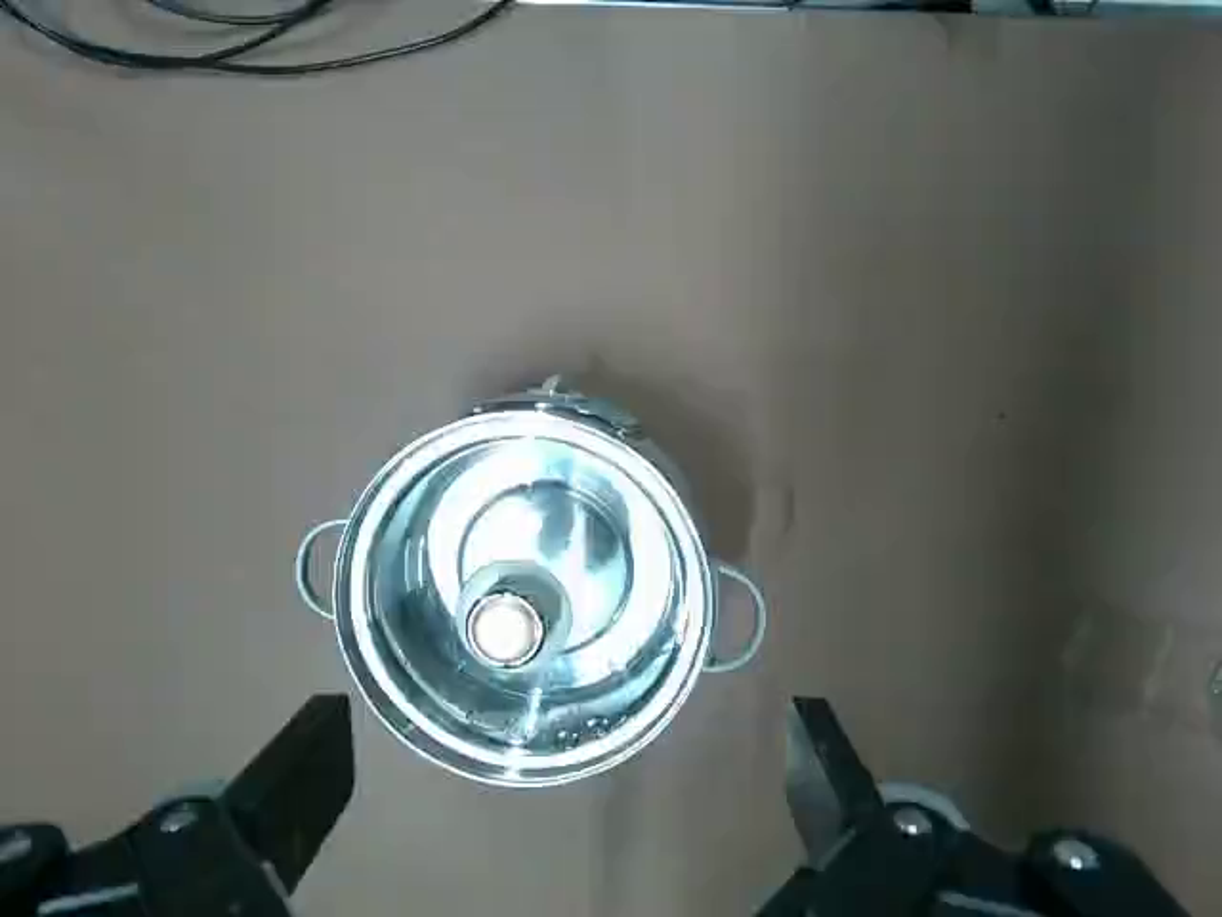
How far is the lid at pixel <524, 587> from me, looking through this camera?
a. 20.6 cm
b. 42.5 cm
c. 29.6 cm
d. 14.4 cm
b
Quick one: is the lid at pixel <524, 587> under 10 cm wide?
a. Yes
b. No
b
